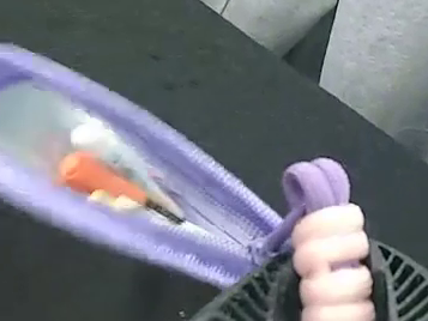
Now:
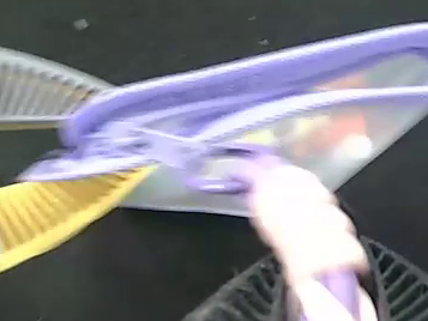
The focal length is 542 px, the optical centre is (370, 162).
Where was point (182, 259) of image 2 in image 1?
out of view
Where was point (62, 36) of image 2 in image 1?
out of view
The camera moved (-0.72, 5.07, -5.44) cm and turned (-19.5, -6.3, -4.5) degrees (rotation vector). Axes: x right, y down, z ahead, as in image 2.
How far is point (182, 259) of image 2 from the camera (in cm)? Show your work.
In image 1: out of view, so can't triangulate
Depth ≈ 33.2 cm
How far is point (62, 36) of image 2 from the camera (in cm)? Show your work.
In image 1: out of view, so can't triangulate
Depth ≈ 36.0 cm
